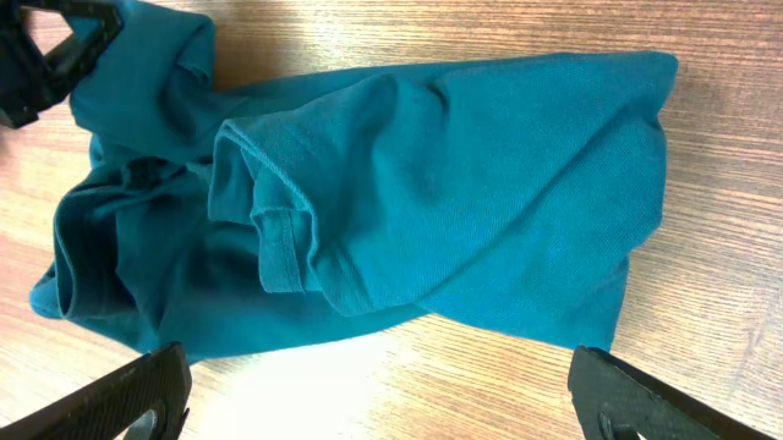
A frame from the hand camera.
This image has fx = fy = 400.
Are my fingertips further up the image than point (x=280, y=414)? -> yes
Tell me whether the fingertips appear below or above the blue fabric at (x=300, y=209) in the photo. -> below
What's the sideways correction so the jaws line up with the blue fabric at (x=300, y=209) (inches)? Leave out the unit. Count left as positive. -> 1.8
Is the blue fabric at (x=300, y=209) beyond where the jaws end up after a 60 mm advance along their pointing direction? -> yes
